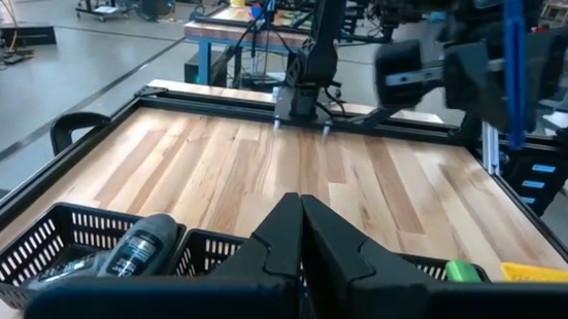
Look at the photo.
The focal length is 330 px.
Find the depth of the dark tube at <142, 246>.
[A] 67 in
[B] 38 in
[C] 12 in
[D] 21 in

C

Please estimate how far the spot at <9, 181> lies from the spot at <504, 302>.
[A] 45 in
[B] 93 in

B

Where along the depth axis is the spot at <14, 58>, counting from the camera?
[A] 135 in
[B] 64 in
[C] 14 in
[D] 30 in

A

